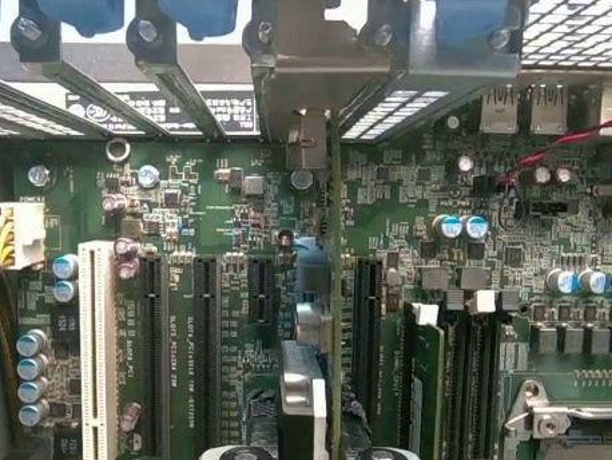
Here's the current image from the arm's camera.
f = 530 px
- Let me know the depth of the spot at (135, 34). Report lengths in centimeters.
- Approximately 9.0 cm
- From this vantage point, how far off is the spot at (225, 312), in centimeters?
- Approximately 20.3 cm
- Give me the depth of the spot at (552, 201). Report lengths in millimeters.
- Approximately 208 mm
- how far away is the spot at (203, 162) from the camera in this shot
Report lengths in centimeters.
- Approximately 20.0 cm
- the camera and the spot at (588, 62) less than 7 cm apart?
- No
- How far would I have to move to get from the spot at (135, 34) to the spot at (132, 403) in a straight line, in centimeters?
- Approximately 15.5 cm
